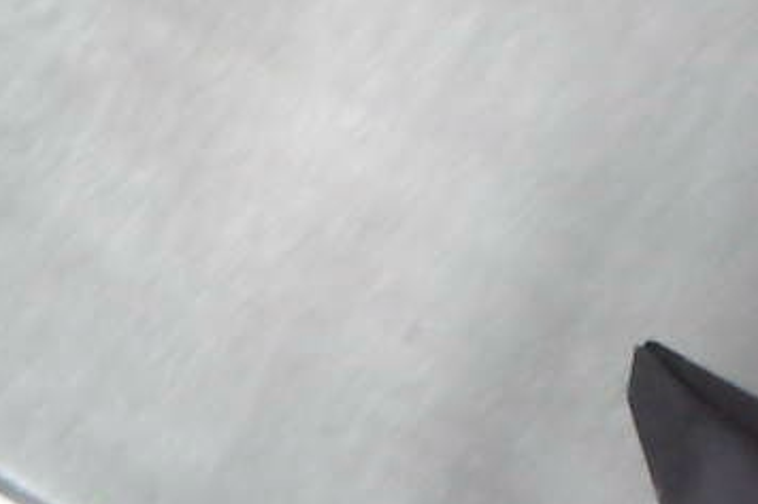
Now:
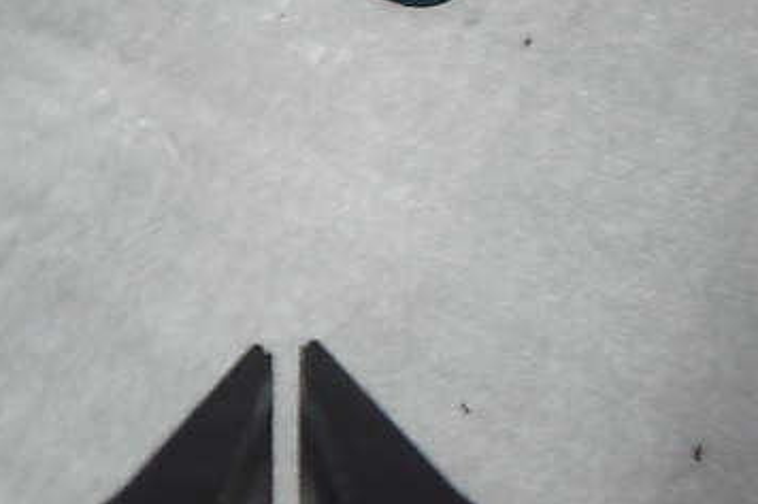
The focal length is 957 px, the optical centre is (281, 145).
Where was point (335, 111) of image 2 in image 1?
[292, 30]
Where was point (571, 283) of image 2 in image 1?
[520, 212]
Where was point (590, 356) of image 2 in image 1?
[536, 283]
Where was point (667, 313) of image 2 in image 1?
[611, 244]
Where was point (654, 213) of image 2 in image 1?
[604, 146]
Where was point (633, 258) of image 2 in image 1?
[581, 189]
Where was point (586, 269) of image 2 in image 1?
[536, 198]
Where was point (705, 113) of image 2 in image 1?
[658, 49]
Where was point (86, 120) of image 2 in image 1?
[30, 27]
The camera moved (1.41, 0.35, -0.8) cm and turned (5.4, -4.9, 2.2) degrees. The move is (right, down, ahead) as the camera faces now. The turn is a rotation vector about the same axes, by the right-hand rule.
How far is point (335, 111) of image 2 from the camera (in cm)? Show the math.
In image 1: (292, 30)
Lens distortion: small
Without the rotation = (292, 30) rotated by (-5.4, 4.9, -2.2) degrees = (371, 119)
Parallax in x = 371 - 335 = 36 px
Pixels from centre = 371 - 281 = 90 px
Depth = (focal length × move right - pixels from centre × move ahead) / parallax = (957 × 1.41 - 90 × (-0.8)) / 36 = (1349.37 - (-72)) / 36 = 1421.37 / 36 = 39.5 cm
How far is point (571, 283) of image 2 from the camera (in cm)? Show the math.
In image 1: (520, 212)
Lens distortion: small
Without the rotation = (520, 212) rotated by (-5.4, 4.9, -2.2) degrees = (617, 295)
Parallax in x = 617 - 571 = 46 px
Pixels from centre = 617 - 281 = 336 px
Depth = (focal length × move right - pixels from centre × move ahead) / parallax = (957 × 1.41 - 336 × (-0.8)) / 46 = (1349.37 - (-268.8)) / 46 = 1618.17 / 46 = 35.2 cm
